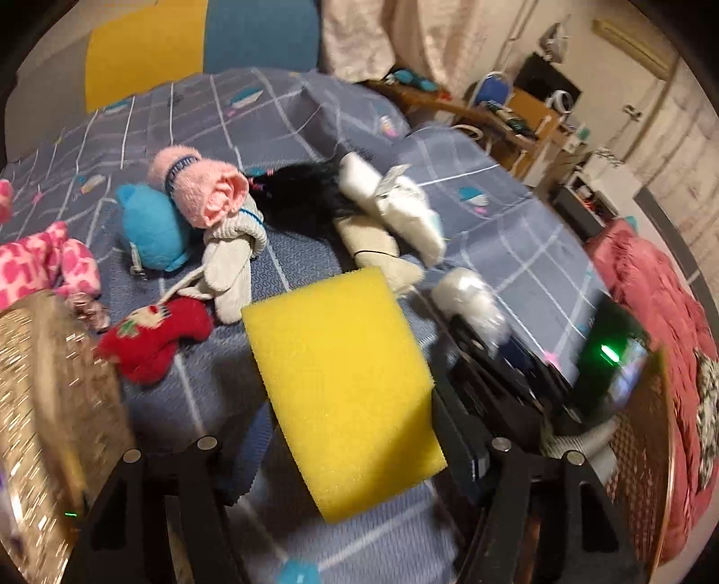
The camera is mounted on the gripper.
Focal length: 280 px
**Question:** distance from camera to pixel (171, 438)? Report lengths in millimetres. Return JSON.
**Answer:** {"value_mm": 140}

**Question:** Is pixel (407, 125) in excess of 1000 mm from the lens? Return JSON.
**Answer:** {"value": false}

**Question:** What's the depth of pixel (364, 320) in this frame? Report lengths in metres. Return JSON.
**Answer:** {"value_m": 0.112}

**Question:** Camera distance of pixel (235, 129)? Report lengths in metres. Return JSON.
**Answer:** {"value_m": 0.375}

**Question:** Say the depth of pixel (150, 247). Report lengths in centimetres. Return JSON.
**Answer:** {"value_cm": 16.9}

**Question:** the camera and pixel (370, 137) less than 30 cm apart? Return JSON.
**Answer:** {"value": false}

